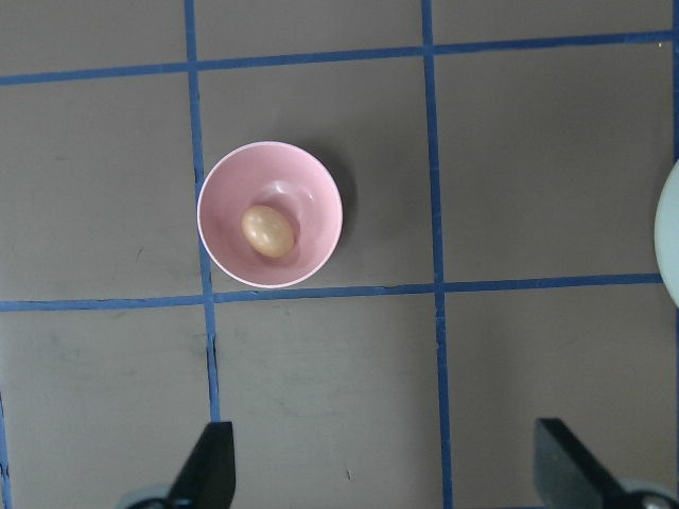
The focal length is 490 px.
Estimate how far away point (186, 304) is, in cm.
51.7
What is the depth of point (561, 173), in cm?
49.0
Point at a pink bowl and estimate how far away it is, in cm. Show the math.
Position in the image: (272, 174)
Edge pixels: (246, 145), (292, 283)
Size in pixels = sqrt((292 - 246)^2 + (283 - 145)^2) = 145 px
Real size: about 13.4 cm
Depth = focal length * real size / size in pixels = 490 * 13.4 / 145 = 45.3 cm
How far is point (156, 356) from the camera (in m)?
0.522
